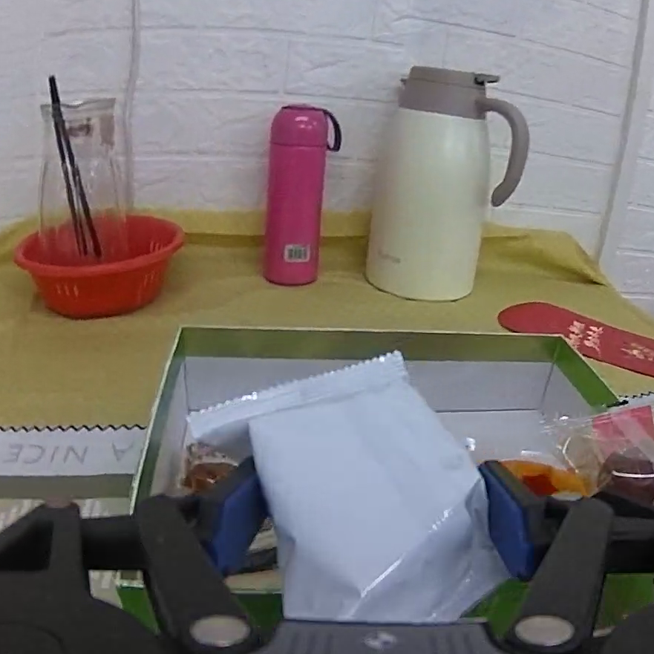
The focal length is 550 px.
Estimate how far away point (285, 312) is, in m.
0.556
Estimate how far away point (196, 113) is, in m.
0.575
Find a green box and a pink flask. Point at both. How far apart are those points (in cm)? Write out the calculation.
Green box: at (583, 364), depth ≈ 37.4 cm
Pink flask: at (294, 194), depth ≈ 57.8 cm
Difference in the image plane ≈ 29.5 cm
Depth difference = 57.8 - 37.4 = 20.4 cm
Distance = √(difference in the image plane² + depth difference²) = √(29.5² + 20.4²) = 35.9 cm
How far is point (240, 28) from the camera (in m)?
0.543
